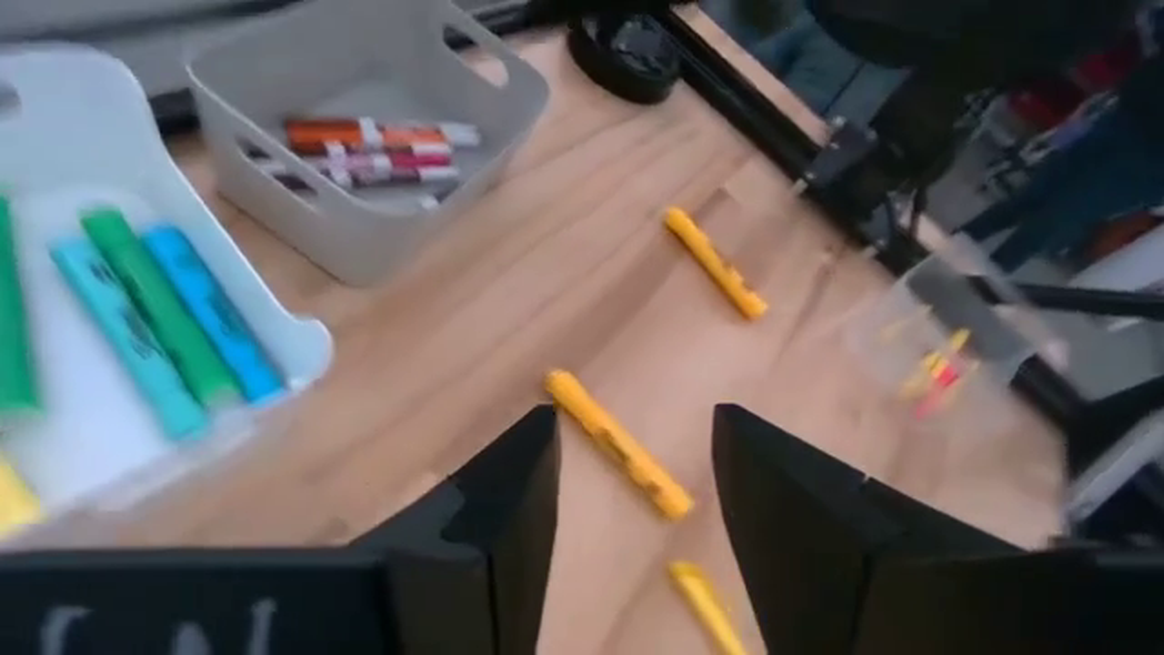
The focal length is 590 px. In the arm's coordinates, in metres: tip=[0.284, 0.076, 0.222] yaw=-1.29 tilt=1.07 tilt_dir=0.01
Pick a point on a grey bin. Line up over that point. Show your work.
Grey bin: pixel (346, 57)
Spot straight below the gripper: (394, 645)
Error right in the image ≈ -0.114 m
Error up in the image ≈ 0.348 m
Image right, in the arm's axes = (cos(yaw), sin(yaw)) = (cos(-1.29), sin(-1.29)) = (0.277, -0.961)
Image up, in the arm's axes = (-sin(yaw), cos(yaw)) = (0.961, 0.277)
Move = error right * image right + error up * image up = -0.114 * (0.277, -0.961) + 0.348 * (0.961, 0.277) = (0.303, 0.206) m
New position = tip + move = (0.284, 0.076) + (0.303, 0.206) = (0.587, 0.282) m
Distance to move = sqrt(0.303^2 + 0.206^2) = 0.366 m
Lined up before moving (within 0.02 m)? 0.366 >= 0.02, so no
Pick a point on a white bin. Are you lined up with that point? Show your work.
White bin: pixel (91, 453)
Spot straight below the gripper: (394, 645)
Error right in the image ≈ -0.145 m
Error up in the image ≈ 0.061 m
Image right, in the arm's axes = (cos(yaw), sin(yaw)) = (cos(-1.29), sin(-1.29)) = (0.277, -0.961)
Image up, in the arm's axes = (-sin(yaw), cos(yaw)) = (0.961, 0.277)
Move = error right * image right + error up * image up = -0.145 * (0.277, -0.961) + 0.061 * (0.961, 0.277) = (0.018, 0.156) m
New position = tip + move = (0.284, 0.076) + (0.018, 0.156) = (0.302, 0.232) m
Distance to move = sqrt(0.018^2 + 0.156^2) = 0.157 m
Lined up (within 0.02 m)? 0.157 >= 0.02, so no
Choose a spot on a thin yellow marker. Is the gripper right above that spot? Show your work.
Thin yellow marker: pixel (693, 583)
Spot straight below the gripper: (394, 645)
Error right in the image ≈ 0.164 m
Error up in the image ≈ 0.044 m
Image right, in the arm's axes = (cos(yaw), sin(yaw)) = (cos(-1.29), sin(-1.29)) = (0.277, -0.961)
Image up, in the arm's axes = (-sin(yaw), cos(yaw)) = (0.961, 0.277)
Move = error right * image right + error up * image up = 0.164 * (0.277, -0.961) + 0.044 * (0.961, 0.277) = (0.088, -0.145) m
New position = tip + move = (0.284, 0.076) + (0.088, -0.145) = (0.372, -0.069) m
Distance to move = sqrt(0.088^2 + (-0.145)^2) = 0.170 m
Lined up (within 0.02 m)? 0.170 >= 0.02, so no
